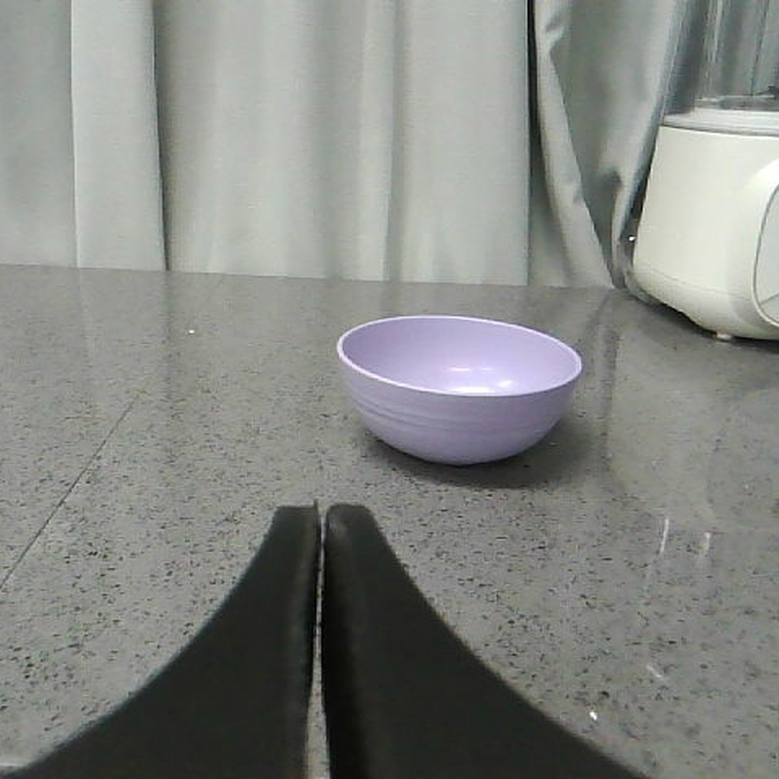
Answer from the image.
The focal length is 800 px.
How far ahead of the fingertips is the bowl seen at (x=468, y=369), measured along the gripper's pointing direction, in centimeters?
36.9 centimeters
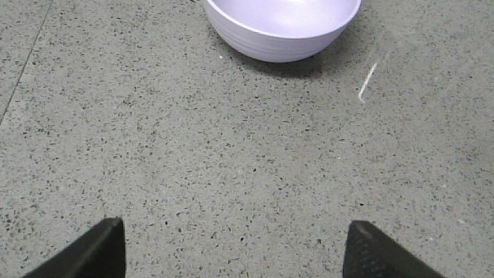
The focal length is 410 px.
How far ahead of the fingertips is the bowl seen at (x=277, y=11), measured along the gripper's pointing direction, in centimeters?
30.1 centimeters
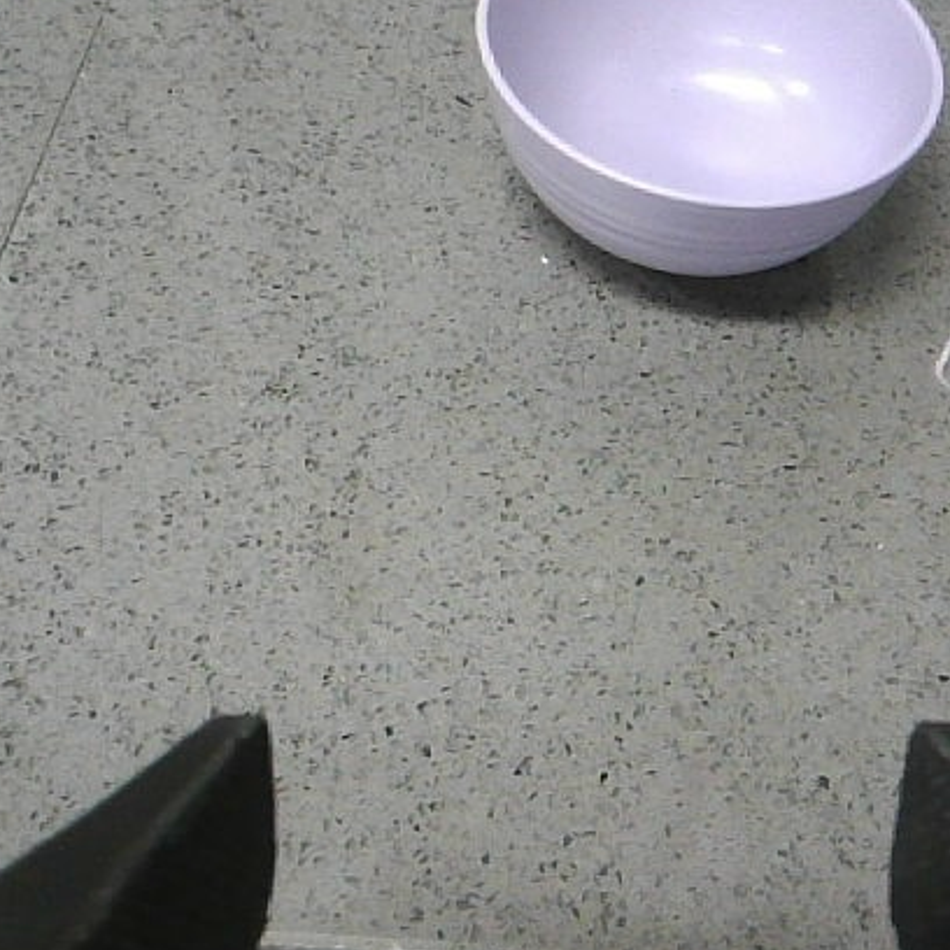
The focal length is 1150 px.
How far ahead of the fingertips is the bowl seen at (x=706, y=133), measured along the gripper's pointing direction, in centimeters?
30.0 centimeters
